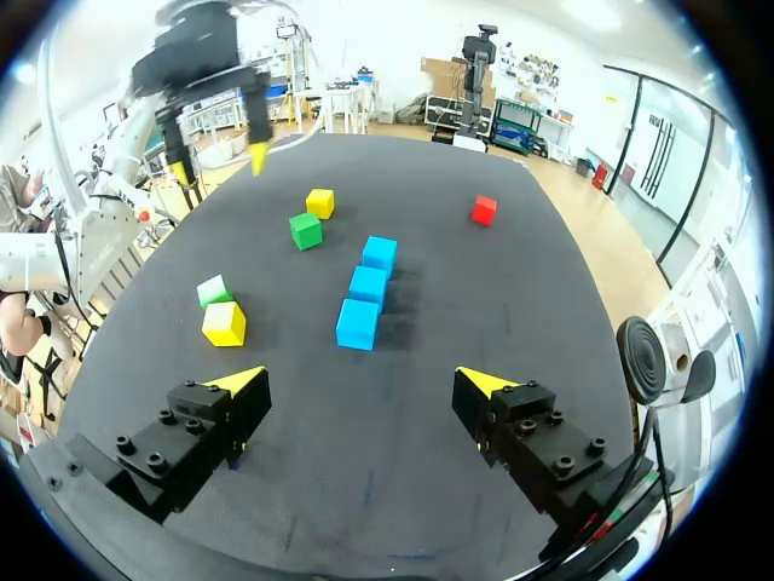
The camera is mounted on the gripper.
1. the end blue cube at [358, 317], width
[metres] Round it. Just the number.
0.03
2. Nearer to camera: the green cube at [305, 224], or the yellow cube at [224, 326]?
yellow cube
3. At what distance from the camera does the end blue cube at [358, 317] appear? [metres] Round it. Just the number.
0.20
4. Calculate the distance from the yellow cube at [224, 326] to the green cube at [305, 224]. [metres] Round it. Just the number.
0.15
